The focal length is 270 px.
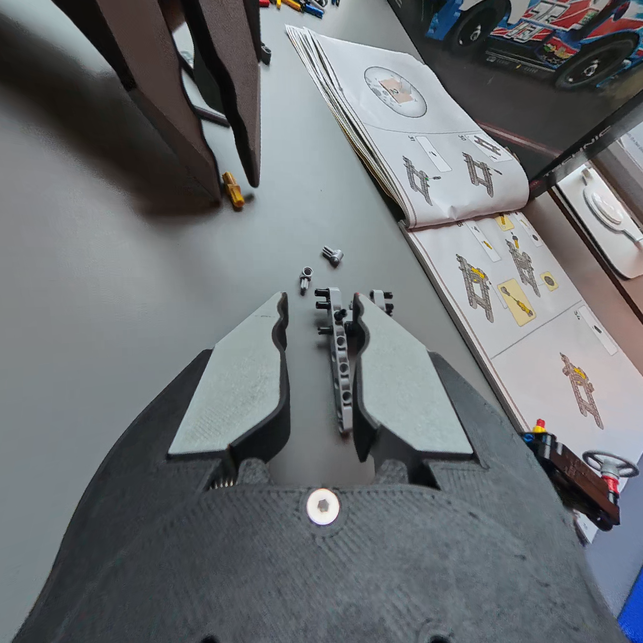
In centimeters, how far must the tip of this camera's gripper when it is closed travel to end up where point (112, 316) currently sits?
10.8

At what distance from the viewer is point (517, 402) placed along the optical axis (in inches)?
8.17

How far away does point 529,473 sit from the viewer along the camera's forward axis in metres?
0.06

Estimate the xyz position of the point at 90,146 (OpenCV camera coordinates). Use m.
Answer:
(-0.141, -0.107, 0.165)

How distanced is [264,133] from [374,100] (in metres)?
0.15

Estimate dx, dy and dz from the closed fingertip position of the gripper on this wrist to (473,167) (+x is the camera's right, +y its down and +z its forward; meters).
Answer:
(0.164, -0.153, 0.139)

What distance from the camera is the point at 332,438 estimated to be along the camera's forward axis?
154mm

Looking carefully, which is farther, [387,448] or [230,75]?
[230,75]

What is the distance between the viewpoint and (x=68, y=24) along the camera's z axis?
0.19 meters

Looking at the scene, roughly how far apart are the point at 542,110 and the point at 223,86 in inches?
12.94

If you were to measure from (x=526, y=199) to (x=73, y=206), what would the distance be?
412 millimetres

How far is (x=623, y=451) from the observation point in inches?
9.11

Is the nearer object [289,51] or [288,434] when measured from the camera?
[288,434]

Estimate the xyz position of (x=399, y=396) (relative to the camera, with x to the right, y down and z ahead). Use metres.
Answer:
(0.022, 0.021, 0.077)

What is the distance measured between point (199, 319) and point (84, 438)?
0.07 m

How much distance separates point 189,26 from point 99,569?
218 millimetres

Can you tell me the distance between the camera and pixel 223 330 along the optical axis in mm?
154

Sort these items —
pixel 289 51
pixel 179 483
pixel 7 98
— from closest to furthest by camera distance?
pixel 179 483
pixel 7 98
pixel 289 51

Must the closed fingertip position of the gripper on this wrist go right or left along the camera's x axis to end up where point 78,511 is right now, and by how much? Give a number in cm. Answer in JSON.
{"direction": "left", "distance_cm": 4.7}

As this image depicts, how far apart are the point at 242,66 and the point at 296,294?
0.425 ft

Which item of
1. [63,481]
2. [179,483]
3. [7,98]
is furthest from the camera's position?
[7,98]

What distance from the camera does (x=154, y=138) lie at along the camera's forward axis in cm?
18.3

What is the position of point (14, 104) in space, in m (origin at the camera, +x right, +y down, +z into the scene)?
(-0.179, -0.127, 0.157)

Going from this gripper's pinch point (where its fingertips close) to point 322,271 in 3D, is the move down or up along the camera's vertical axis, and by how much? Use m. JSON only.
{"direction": "up", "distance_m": 0.022}

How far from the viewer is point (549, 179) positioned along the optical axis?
1.040 feet

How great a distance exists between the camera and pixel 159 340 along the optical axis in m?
0.14

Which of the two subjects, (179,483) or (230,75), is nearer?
(179,483)
